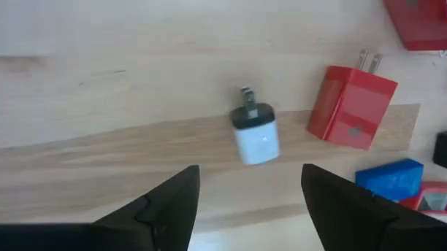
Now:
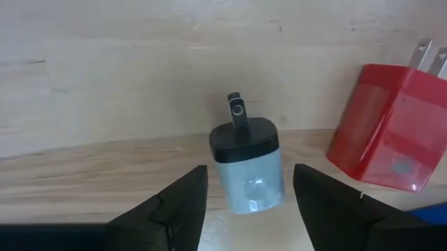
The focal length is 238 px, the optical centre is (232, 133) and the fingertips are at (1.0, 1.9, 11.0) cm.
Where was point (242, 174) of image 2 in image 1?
[251, 137]
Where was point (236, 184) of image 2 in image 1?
[246, 144]
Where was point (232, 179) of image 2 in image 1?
[244, 141]
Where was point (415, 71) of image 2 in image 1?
[355, 70]
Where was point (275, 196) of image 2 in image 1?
[275, 150]
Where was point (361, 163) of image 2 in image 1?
[328, 132]
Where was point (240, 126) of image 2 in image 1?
[250, 108]
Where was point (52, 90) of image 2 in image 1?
[131, 88]
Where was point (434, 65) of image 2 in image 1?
[371, 65]
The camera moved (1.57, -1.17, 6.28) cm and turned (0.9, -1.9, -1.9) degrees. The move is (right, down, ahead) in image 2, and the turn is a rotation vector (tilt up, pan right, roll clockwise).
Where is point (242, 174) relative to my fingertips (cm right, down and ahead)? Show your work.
In image 1: (251, 137)
Lens distortion: small
Without the rotation = (251, 137) rotated by (-0.9, 1.9, 1.9) degrees = (259, 142)
Disparity in y = 142 - 174 = -32 px
Pixels from centre = 142 - 133 = 9 px
Depth = (focal length * move down - pixels from centre * move ahead) / disparity = (238 * (-1.17) - 9 * 6.28) / (-32) = (-278.46 - 56.52) / (-32) = -334.98 / (-32) = 10.5 cm
Right of the camera = (x - centre x) * depth / focal length = (242 - 232) * 10.5 / 238 = 0.4 cm
Down from the camera = (y - centre y) * depth / focal length = (174 - 133) * 10.5 / 238 = 1.8 cm
From the fingertips = (right, down, depth) - fingertips = (0.4, 1.8, 10.5) - (1.0, 1.9, 11.0) = (-0.6, -0.1, -0.5) cm
Between the fingers? yes
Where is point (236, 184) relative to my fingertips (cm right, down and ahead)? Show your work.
In image 1: (246, 144)
Lens distortion: small
Without the rotation = (246, 144) rotated by (-0.9, 1.9, 1.9) degrees = (254, 148)
Disparity in y = 148 - 184 = -36 px
Pixels from centre = 148 - 133 = 15 px
Depth = (focal length * move down - pixels from centre * move ahead) / disparity = (238 * (-1.17) - 15 * 6.28) / (-36) = (-278.46 - 94.2) / (-36) = -372.66 / (-36) = 10.4 cm
Right of the camera = (x - centre x) * depth / focal length = (236 - 232) * 10.4 / 238 = 0.2 cm
Down from the camera = (y - centre y) * depth / focal length = (184 - 133) * 10.4 / 238 = 2.2 cm
From the fingertips = (right, down, depth) - fingertips = (0.2, 2.2, 10.4) - (1.0, 1.9, 11.0) = (-0.8, 0.3, -0.6) cm
Between the fingers? yes
